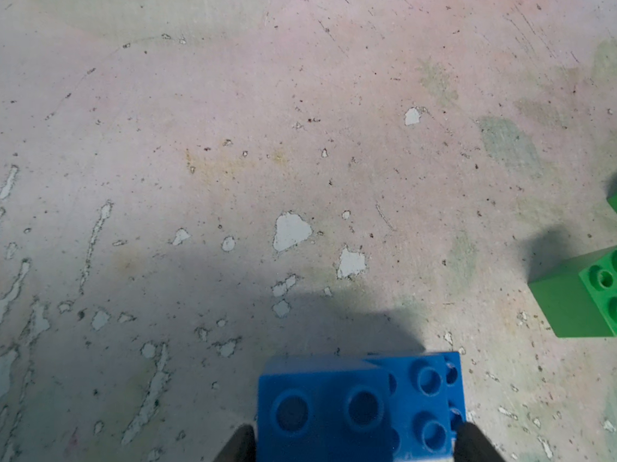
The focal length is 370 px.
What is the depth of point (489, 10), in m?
0.249
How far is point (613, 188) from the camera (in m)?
0.233
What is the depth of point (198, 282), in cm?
17.5
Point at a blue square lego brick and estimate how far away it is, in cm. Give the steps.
Pixel: (322, 449)
Edge pixels: (257, 442), (389, 440)
Span in pixels = sqrt((389 - 257)^2 + (442 - 440)^2) = 132 px
True span ≈ 2.7 cm
Distance = focal length * true span / span in pixels = 370 * 2.7 / 132 = 7.6 cm
